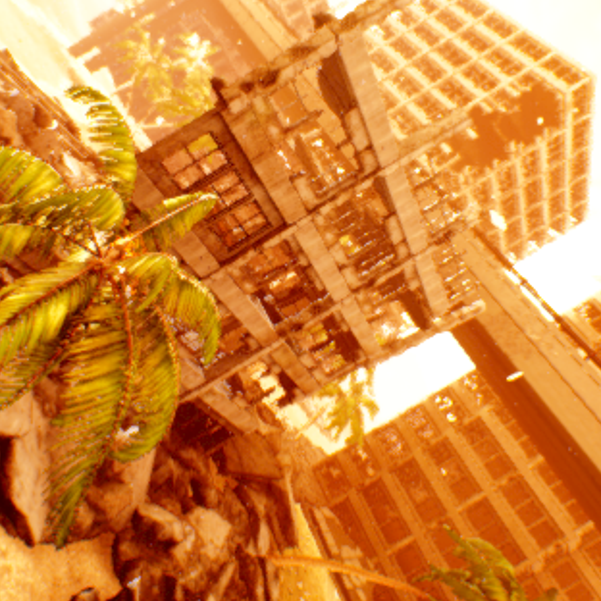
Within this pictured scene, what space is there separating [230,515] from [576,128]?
194ft

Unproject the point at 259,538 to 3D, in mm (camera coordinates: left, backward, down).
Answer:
(1768, -26348, 9293)

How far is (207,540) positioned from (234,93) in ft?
50.6

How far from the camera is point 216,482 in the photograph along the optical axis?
28236 mm

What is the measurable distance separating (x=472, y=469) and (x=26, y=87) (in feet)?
136

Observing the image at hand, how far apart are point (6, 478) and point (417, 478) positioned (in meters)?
39.7

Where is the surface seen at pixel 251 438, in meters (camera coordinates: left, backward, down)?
(2.47, -30.82, 6.35)

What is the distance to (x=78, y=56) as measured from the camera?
227 feet

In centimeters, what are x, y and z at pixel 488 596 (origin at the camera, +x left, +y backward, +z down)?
(-693, -2528, 1078)

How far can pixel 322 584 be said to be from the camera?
3766 centimetres

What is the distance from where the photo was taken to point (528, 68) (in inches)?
2404

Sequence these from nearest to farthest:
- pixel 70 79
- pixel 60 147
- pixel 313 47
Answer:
pixel 313 47
pixel 60 147
pixel 70 79

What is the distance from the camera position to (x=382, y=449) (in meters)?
56.9

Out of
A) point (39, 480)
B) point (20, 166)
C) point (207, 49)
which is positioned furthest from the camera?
point (207, 49)

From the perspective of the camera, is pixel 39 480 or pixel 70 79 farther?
pixel 70 79

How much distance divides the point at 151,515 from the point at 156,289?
1414cm

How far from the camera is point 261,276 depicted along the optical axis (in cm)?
3110

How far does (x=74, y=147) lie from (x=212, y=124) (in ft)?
80.7

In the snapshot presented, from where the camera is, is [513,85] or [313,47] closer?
[313,47]

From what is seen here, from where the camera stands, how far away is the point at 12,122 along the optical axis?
25.9 metres

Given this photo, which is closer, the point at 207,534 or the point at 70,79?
the point at 207,534

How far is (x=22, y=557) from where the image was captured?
14854 millimetres

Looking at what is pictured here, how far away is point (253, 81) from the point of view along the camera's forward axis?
13861 millimetres
